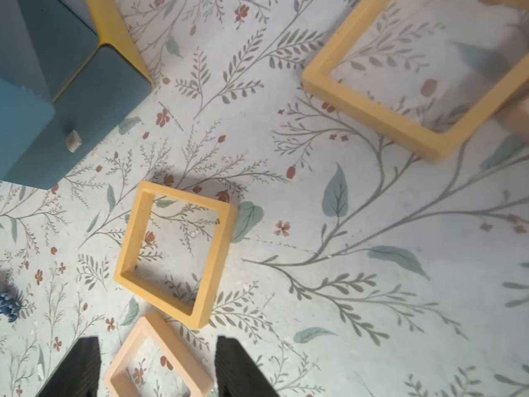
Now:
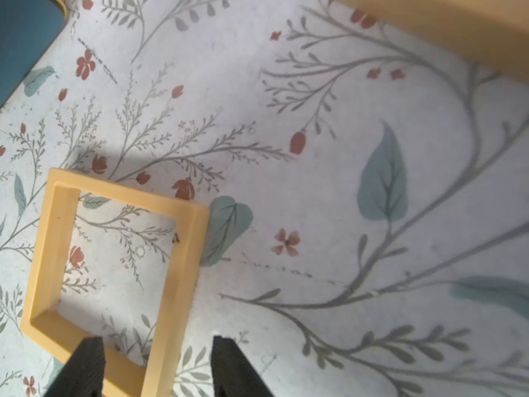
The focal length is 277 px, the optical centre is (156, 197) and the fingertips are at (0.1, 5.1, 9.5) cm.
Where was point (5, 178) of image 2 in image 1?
[101, 186]
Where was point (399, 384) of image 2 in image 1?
[341, 306]
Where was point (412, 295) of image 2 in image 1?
[348, 256]
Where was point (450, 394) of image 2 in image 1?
[365, 310]
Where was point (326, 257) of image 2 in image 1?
[304, 237]
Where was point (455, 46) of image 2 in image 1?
[372, 126]
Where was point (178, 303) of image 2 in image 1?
[217, 260]
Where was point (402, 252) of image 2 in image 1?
[344, 234]
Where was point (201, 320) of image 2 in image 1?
[230, 275]
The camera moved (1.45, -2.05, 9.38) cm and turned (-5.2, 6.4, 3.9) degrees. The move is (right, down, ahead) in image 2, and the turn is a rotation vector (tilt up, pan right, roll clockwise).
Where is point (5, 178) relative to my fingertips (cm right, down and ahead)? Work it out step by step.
Match in image 1: (101, 186)
Lens distortion: small
Corrected for the turn = (101, 186) rotated by (5.2, -6.4, -3.9) degrees = (66, 165)
Shift in x = 66 − 5 = 61 px
Pixels from centre = 66 − 156 = -90 px
Depth = (focal length × move right − pixels from centre × move ahead) ÷ shift = (277 × 1.45 − (-90) × 9.38) ÷ 61 = (401.65 − (-844.2)) ÷ 61 = 1245.85 ÷ 61 = 20.4 cm
Right of the camera = (x − centre x) × depth ÷ focal length = (5 − 156) × 20.4 ÷ 277 = -11.1 cm
Down from the camera = (y − centre y) × depth ÷ focal length = (178 − 197) × 20.4 ÷ 277 = -1.4 cm
Offset = (right, down, depth) − fingertips = (-11.1, -1.4, 20.4) − (0.1, 5.1, 9.5) = (-11.2, -6.5, 10.9) cm
If I closed now, would that point be between the fingertips? no
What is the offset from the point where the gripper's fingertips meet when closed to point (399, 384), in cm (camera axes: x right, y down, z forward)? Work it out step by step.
Match in image 1: (341, 306)
Lens distortion: small
Corrected for the turn = (341, 306) rotated by (5.2, -6.4, -3.9) degrees = (300, 261)
Shift in y = 261 − 384 = -123 px
Pixels from centre = 261 − 197 = 64 px
Depth = (focal length × move down − pixels from centre × move ahead) ÷ shift = (277 × (-2.05) − 64 × 9.38) ÷ (-123) = (-567.85 − 600.32) ÷ (-123) = -1168.17 ÷ (-123) = 9.5 cm
Right of the camera ≈ 8.4 cm
Down from the camera ≈ 6.0 cm
Offset = (right, down, depth) − fingertips = (8.4, 6.0, 9.5) − (0.1, 5.1, 9.5) = (8.3, 0.9, 0.0) cm
If I closed now, would that point be between the fingertips? no
